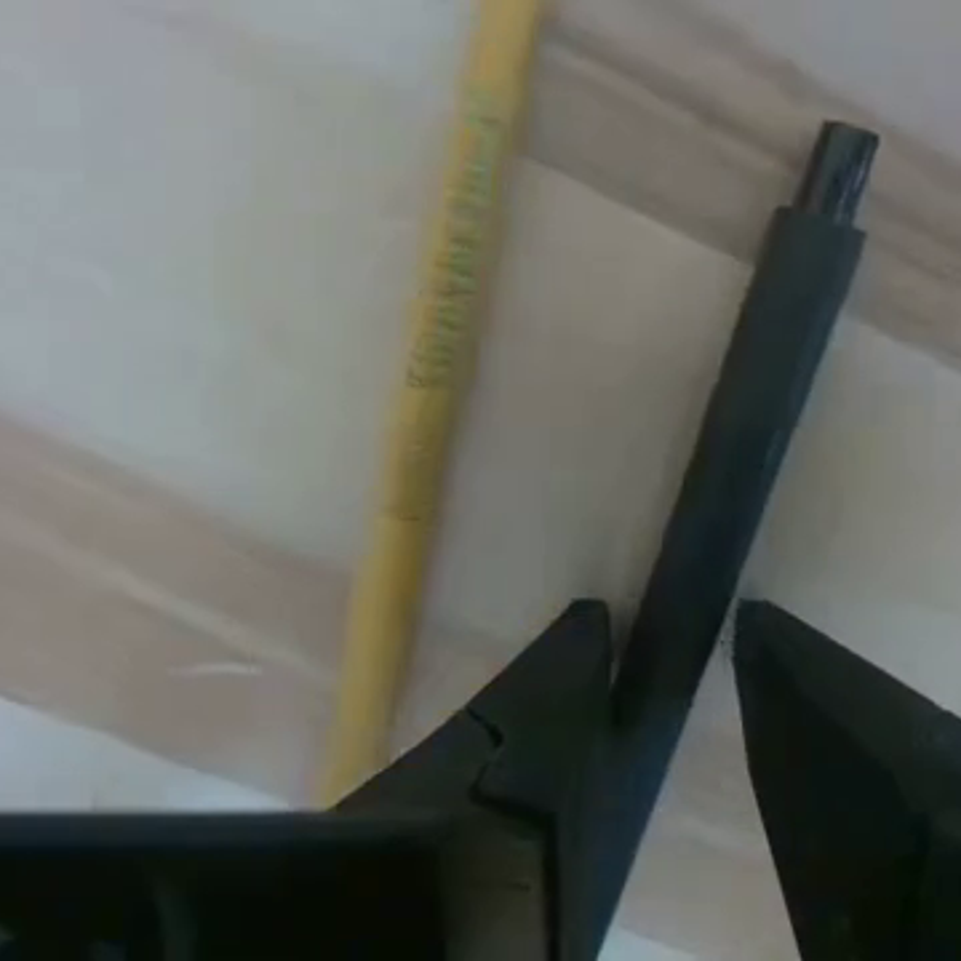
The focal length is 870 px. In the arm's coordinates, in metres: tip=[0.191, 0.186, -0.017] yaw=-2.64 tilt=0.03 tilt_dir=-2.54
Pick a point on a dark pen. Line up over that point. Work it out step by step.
Dark pen: at (764, 351)
Spot straight below the gripper: (680, 636)
Error right in the image ≈ 0.009 m
Error up in the image ≈ 0.036 m
Image right, in the arm's axes = (cos(yaw), sin(yaw)) = (cos(-2.64), sin(-2.64)) = (-0.877, -0.481)
Image up, in the arm's axes = (-sin(yaw), cos(yaw)) = (0.481, -0.877)
Move = error right × image right + error up × image up = 0.009 × (-0.877, -0.481) + 0.036 × (0.481, -0.877) = (0.009, -0.036) m
Target = tip + move = (0.191, 0.186) + (0.009, -0.036) = (0.200, 0.150) m
Length of the move = √(0.009² + (-0.036)²) = 0.037 m
Lined up before moving (within 0.02 m)? 0.037 ≥ 0.02, so no
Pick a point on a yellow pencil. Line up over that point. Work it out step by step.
Yellow pencil: at (436, 351)
Spot straight below the gripper: (680, 636)
Error right in the image ≈ -0.028 m
Error up in the image ≈ 0.037 m
Image right, in the arm's axes = (cos(yaw), sin(yaw)) = (cos(-2.64), sin(-2.64)) = (-0.877, -0.481)
Image up, in the arm's axes = (-sin(yaw), cos(yaw)) = (0.481, -0.877)
Move = error right × image right + error up × image up = -0.028 × (-0.877, -0.481) + 0.037 × (0.481, -0.877) = (0.042, -0.019) m
Target = tip + move = (0.191, 0.186) + (0.042, -0.019) = (0.233, 0.167) m
Length of the move = √(0.042² + (-0.019)²) = 0.046 m
Lined up before moving (within 0.02 m)? 0.046 ≥ 0.02, so no
